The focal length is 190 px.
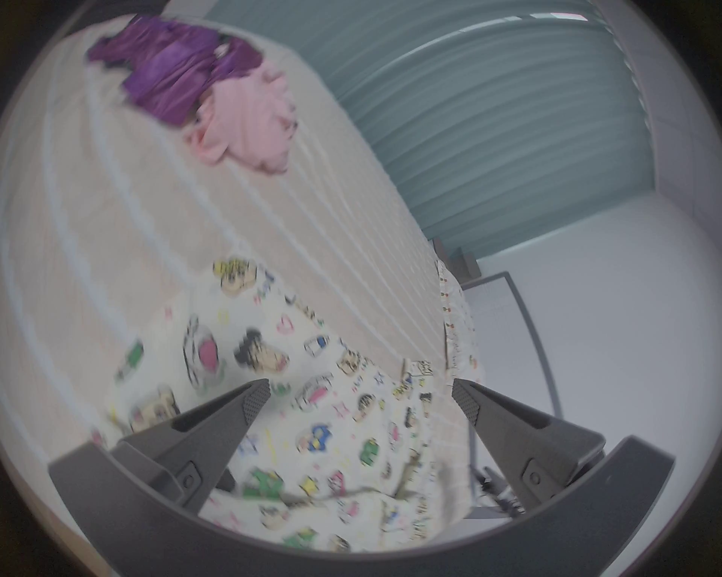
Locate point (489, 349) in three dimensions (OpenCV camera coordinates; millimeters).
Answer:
(761, 356, 988)

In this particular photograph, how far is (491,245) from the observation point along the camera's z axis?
1466 mm

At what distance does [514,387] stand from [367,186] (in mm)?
1180

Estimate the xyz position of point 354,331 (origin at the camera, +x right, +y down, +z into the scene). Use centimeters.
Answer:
(-0.8, 7.6, 33.6)

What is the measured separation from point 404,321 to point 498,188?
4.482 feet

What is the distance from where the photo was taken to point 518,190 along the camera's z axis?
109.4 cm

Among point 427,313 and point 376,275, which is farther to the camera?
point 427,313

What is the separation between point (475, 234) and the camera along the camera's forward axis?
4.745ft

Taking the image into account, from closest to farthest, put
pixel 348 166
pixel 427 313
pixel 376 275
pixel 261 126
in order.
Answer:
pixel 261 126, pixel 376 275, pixel 348 166, pixel 427 313

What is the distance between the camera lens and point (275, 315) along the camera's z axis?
0.722 feet

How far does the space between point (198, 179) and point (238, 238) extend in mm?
97

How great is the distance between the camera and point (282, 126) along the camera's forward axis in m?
0.287

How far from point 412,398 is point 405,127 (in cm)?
144.8

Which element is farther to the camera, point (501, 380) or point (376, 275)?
point (501, 380)

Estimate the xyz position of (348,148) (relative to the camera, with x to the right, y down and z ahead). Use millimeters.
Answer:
(-44, -536, 644)

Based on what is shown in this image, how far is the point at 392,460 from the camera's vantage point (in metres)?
0.284

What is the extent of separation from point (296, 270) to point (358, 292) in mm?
145

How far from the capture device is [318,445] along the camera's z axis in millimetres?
199

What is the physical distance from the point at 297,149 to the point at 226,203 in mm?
266

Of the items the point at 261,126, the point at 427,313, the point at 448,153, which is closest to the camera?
the point at 261,126

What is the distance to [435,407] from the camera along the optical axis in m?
0.502

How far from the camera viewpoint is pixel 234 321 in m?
0.179

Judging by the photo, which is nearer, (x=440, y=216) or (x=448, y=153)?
(x=448, y=153)
